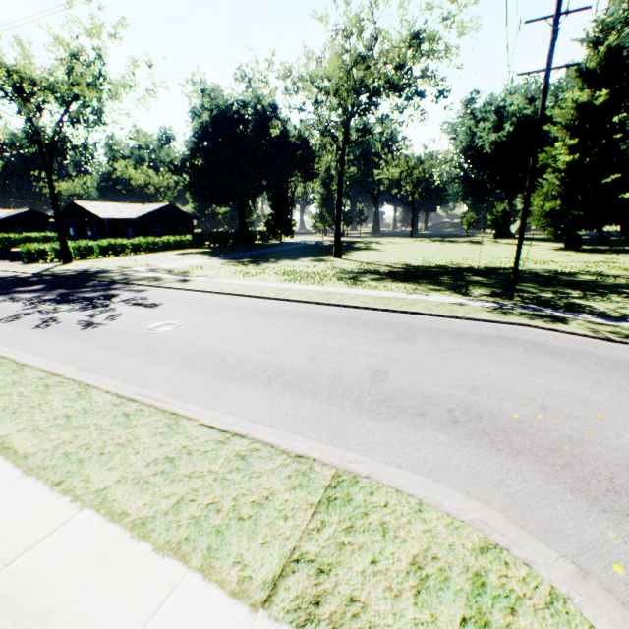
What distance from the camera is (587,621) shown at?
276 cm

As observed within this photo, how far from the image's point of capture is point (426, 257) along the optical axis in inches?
1239

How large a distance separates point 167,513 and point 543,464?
17.2 feet

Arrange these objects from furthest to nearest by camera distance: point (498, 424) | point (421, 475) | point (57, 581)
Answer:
point (498, 424) > point (421, 475) > point (57, 581)

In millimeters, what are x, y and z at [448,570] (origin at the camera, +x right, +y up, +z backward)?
(1354, -2584, -3174)

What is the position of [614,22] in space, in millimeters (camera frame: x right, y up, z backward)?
(29625, 28849, -31031)

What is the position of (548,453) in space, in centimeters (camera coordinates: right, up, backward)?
(362, -215, -486)

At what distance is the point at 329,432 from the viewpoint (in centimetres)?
546

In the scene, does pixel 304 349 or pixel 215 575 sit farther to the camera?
pixel 304 349

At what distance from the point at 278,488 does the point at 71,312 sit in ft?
44.9

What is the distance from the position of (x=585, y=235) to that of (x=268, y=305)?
8780cm

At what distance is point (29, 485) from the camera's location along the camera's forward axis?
4309 mm

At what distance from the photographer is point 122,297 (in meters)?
16.0

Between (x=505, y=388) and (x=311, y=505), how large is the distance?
508cm

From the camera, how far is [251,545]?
136 inches

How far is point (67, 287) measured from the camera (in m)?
18.8

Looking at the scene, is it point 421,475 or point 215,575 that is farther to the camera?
point 421,475

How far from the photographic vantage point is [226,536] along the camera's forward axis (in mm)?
3557

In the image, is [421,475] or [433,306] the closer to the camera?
[421,475]

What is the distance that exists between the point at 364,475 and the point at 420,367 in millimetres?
4069

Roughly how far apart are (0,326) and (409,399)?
14454 millimetres

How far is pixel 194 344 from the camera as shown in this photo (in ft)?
31.3

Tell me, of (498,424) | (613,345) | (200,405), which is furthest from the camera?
(613,345)
